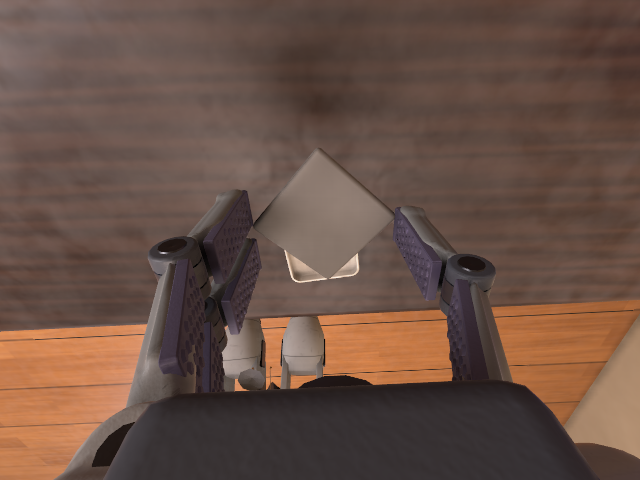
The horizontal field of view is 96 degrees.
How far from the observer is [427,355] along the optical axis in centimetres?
158.6

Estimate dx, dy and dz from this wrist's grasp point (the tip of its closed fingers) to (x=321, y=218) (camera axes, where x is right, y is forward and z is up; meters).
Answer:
(-0.002, 0.005, 0.011)

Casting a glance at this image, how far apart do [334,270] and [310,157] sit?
0.197ft

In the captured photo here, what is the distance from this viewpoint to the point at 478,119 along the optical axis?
0.827ft

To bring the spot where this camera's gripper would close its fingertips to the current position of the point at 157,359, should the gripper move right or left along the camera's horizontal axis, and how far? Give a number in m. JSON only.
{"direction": "left", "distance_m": 0.034}

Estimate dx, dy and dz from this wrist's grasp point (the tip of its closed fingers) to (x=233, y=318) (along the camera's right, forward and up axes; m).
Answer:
(-0.036, -0.021, -0.029)

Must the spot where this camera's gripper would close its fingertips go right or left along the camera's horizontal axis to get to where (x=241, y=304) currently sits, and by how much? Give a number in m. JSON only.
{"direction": "left", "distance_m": 0.034}

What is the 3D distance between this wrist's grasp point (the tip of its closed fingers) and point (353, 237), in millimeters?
18

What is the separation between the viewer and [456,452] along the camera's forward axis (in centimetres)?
1.8

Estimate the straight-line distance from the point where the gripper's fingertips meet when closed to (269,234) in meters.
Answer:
0.029

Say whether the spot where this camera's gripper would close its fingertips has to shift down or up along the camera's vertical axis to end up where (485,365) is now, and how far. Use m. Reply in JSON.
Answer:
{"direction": "down", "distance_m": 0.027}

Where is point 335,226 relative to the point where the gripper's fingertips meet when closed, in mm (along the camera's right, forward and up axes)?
(5, 7, 8)

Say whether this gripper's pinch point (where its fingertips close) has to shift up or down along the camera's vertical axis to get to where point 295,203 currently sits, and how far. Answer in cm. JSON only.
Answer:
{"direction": "up", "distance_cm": 1.8}

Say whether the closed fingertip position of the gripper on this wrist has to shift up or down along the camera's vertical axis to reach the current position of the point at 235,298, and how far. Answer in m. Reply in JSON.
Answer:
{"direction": "down", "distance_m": 0.021}

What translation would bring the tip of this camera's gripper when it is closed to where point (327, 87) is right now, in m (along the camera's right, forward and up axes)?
(0.004, 0.106, 0.127)

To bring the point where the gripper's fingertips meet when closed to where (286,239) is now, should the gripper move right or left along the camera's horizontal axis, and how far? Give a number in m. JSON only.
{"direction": "left", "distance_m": 0.019}

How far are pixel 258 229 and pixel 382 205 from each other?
60mm

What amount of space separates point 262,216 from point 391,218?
0.061 metres

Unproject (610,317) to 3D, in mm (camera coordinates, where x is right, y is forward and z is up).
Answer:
(1465, 1460, -391)

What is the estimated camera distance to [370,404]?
0.068 ft
